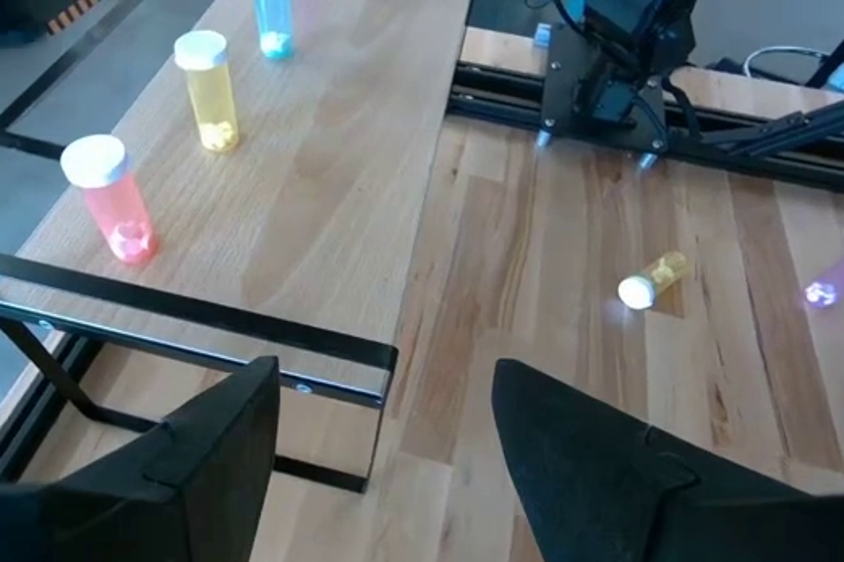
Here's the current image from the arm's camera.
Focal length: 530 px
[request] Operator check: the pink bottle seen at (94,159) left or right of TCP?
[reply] left
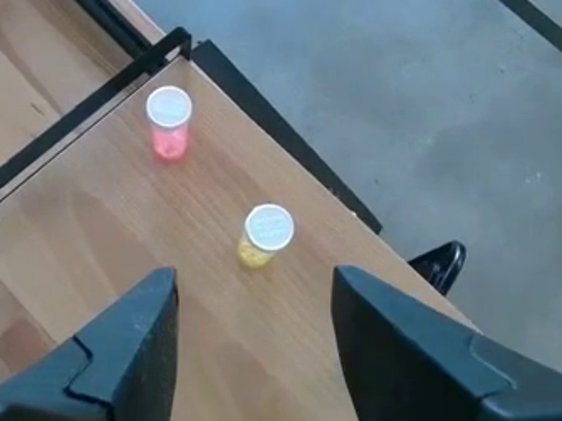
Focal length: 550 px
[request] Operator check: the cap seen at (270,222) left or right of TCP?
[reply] right
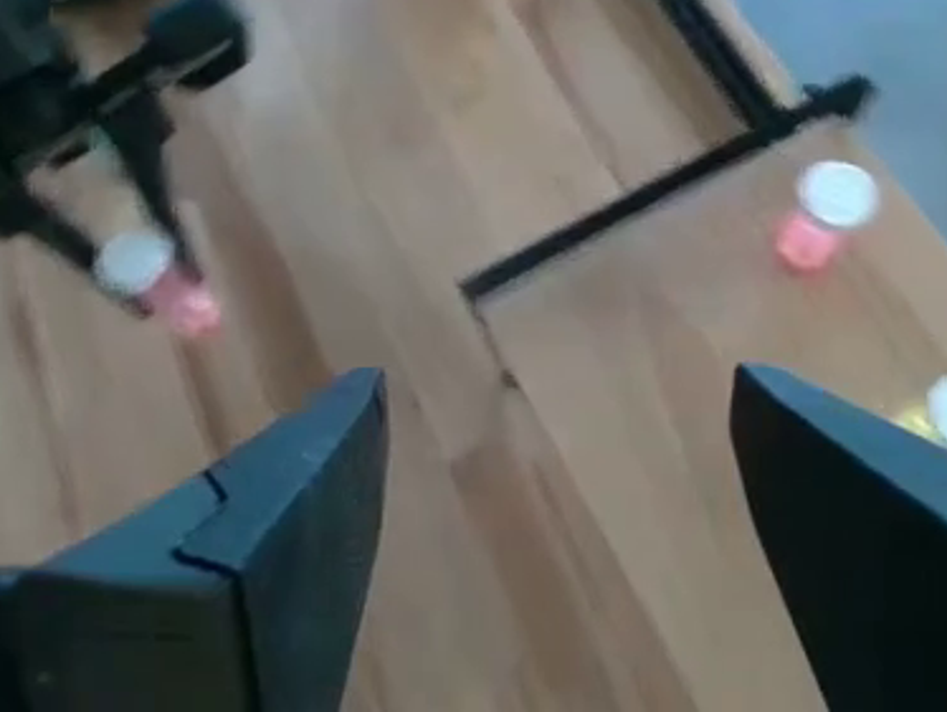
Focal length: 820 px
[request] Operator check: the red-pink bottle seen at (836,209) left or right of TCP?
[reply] right
